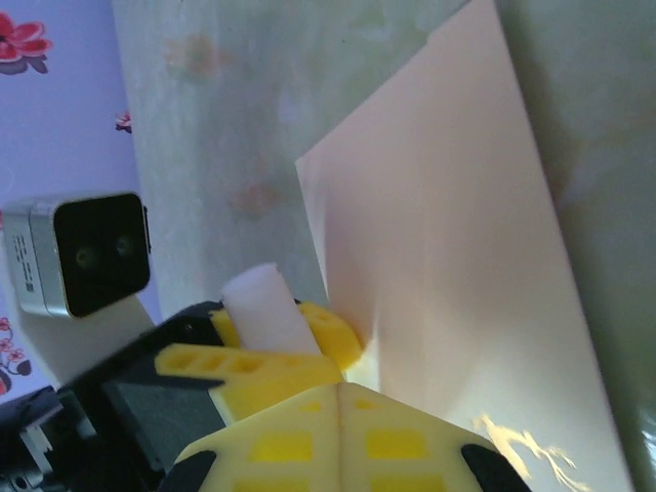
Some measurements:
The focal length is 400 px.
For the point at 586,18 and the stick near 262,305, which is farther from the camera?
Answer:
the stick near 262,305
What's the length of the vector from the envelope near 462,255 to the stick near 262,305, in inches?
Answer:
around 2.6 inches
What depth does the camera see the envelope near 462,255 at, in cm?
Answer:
around 11.0 centimetres
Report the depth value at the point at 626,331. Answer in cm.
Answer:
around 7.9 centimetres
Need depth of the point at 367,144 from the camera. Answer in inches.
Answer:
around 5.5 inches
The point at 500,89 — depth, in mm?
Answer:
around 94 millimetres
